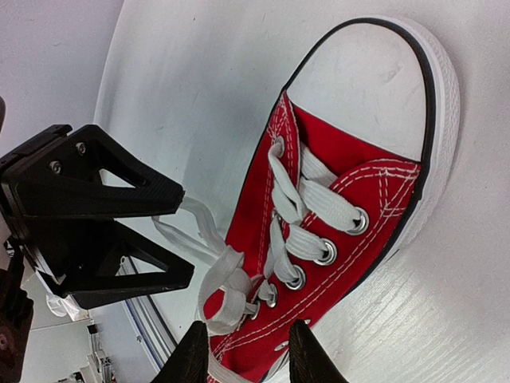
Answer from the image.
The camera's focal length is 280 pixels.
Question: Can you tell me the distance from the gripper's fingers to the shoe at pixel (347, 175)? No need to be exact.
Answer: Approx. 6 centimetres

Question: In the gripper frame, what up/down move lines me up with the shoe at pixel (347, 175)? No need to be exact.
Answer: Up: 5 centimetres

